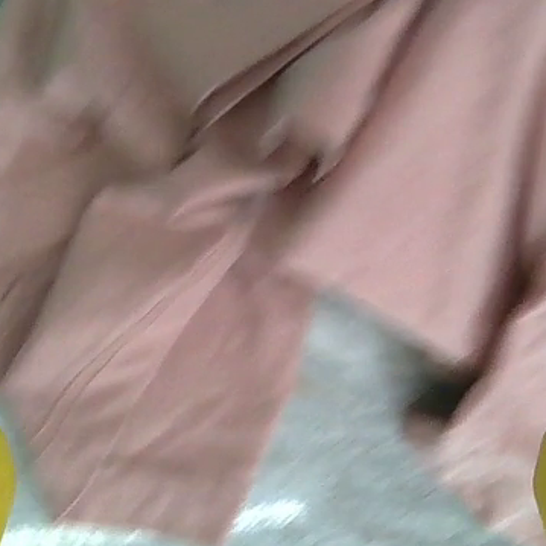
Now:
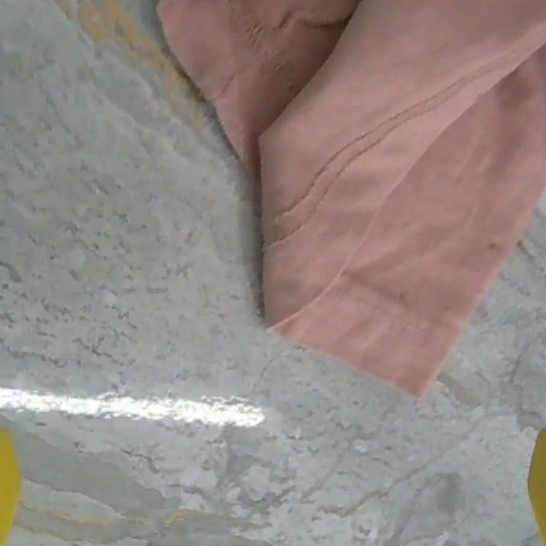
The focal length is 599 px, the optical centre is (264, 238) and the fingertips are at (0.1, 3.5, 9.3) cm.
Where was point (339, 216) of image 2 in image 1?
[87, 428]
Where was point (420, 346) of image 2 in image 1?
[208, 504]
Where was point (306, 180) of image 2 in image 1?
[46, 408]
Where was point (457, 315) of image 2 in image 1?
[245, 467]
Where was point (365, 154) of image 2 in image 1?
[101, 373]
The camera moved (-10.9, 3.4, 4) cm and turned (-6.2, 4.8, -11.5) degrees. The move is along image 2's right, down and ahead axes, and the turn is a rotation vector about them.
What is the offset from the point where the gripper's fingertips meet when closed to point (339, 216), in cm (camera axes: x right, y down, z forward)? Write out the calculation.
In image 1: (87, 428)
Lens distortion: small
Corrected for the turn = (87, 428) rotated by (6.2, -4.8, 11.5) degrees = (8, 320)
Disparity in x = 8 − 339 = -331 px
Pixels from centre = 8 − 264 = -256 px
Depth = (focal length × move right − pixels from centre × move ahead) ÷ disparity = (599 × (-10.9) − (-256) × 4) ÷ (-331) = (-6529.1 − (-1024)) ÷ (-331) = -5505.1 ÷ (-331) = 16.6 cm
Right of the camera = (x − centre x) × depth ÷ focal length = (339 − 264) × 16.6 ÷ 599 = 2.1 cm
Down from the camera = (y − centre y) × depth ÷ focal length = (216 − 238) × 16.6 ÷ 599 = -0.6 cm
From the fingertips = (right, down, depth) − fingertips = (2.1, -0.6, 16.6) − (0.1, 3.5, 9.3) = (2.0, -4.1, 7.3) cm
Between the fingers? no
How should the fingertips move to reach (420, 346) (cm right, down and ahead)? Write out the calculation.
In image 1: (208, 504)
Lens distortion: small
Corrected for the turn = (208, 504) rotated by (6.2, -4.8, 11.5) degrees = (116, 413)
Disparity in x = 116 − 420 = -304 px
Pixels from centre = 116 − 264 = -148 px
Depth = (focal length × move right − pixels from centre × move ahead) ÷ disparity = (599 × (-10.9) − (-148) × 4) ÷ (-304) = (-6529.1 − (-592)) ÷ (-304) = -5937.1 ÷ (-304) = 19.5 cm
Right of the camera = (x − centre x) × depth ÷ focal length = (420 − 264) × 19.5 ÷ 599 = 5.1 cm
Down from the camera = (y − centre y) × depth ÷ focal length = (346 − 238) × 19.5 ÷ 599 = 3.5 cm
From the fingertips = (right, down, depth) − fingertips = (5.1, 3.5, 19.5) − (0.1, 3.5, 9.3) = (5.0, 0.0, 10.2) cm
Between the fingers? no
